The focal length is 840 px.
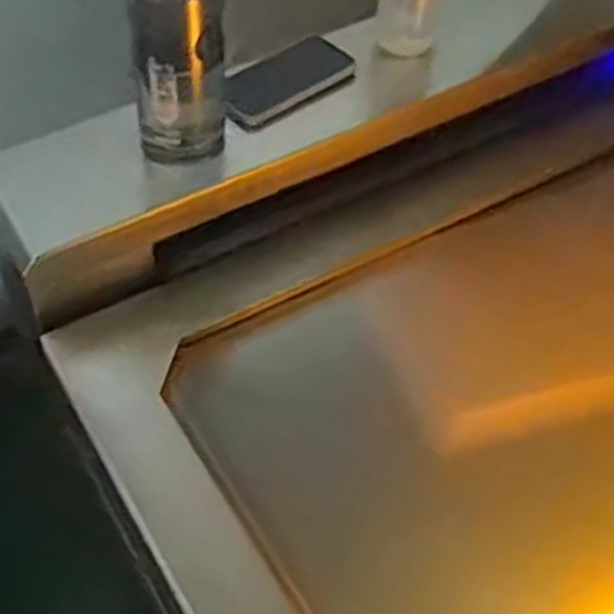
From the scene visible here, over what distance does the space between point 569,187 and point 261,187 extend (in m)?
0.416

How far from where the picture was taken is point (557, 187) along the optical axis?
43.11 inches

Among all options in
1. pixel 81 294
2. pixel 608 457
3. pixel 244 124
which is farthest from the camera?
pixel 608 457

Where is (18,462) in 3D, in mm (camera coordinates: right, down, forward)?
(-662, 357, 1881)

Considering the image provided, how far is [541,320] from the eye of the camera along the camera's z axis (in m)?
1.077

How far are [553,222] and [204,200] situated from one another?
46.5cm

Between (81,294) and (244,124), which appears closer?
(81,294)

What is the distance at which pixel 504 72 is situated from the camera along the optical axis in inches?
42.14

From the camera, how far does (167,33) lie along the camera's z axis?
0.820 meters

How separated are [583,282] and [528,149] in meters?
0.179

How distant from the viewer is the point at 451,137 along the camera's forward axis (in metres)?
1.070

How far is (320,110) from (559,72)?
31.2cm

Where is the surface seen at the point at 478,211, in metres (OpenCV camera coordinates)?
(0.207, -0.119, 1.066)

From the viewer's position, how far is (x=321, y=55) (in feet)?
3.322

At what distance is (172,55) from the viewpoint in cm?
83.4

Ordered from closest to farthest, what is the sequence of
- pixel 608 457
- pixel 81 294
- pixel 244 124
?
pixel 81 294, pixel 244 124, pixel 608 457

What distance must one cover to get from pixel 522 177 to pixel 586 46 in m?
0.178

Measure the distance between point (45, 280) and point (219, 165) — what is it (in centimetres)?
25.0

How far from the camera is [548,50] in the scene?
107.7cm

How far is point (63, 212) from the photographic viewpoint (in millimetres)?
884

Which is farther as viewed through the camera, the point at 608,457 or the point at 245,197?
the point at 608,457

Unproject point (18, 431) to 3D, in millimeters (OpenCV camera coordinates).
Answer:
(-668, 288, 1896)
